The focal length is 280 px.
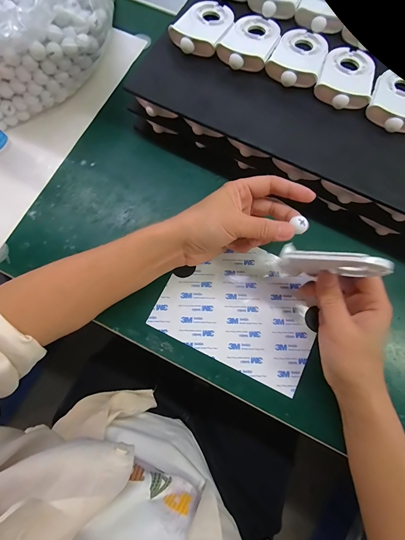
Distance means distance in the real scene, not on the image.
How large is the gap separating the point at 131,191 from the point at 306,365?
0.957ft

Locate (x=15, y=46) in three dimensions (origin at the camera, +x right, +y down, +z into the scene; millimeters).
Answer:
(-197, -235, 291)

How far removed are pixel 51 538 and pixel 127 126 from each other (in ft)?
1.358

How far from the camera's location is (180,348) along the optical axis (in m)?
0.302

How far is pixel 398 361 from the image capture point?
0.981 feet

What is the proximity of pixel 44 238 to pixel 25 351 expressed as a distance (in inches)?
5.48

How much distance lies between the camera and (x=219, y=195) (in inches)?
10.70

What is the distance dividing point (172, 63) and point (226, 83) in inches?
2.76

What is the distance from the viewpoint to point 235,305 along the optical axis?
1.029 feet

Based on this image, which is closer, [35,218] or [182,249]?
[182,249]

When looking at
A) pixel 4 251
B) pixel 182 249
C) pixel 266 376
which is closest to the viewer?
pixel 182 249

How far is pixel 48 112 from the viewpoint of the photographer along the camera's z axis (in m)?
0.380

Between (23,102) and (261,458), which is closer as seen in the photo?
(23,102)

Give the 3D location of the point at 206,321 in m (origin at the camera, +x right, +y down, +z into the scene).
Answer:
(0.005, 0.058, 0.309)

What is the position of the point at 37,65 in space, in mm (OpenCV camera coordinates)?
(-189, -235, 317)

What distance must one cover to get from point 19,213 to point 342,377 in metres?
0.398

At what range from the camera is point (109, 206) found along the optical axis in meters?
0.348

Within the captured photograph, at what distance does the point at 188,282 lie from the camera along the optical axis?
32.1 cm

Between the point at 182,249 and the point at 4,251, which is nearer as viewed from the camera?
the point at 182,249

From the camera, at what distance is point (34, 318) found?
26.0 centimetres

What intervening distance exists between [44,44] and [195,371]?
0.392 meters

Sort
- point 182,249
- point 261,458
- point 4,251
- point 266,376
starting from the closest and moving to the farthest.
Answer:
point 182,249
point 266,376
point 4,251
point 261,458

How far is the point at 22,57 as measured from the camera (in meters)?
0.304
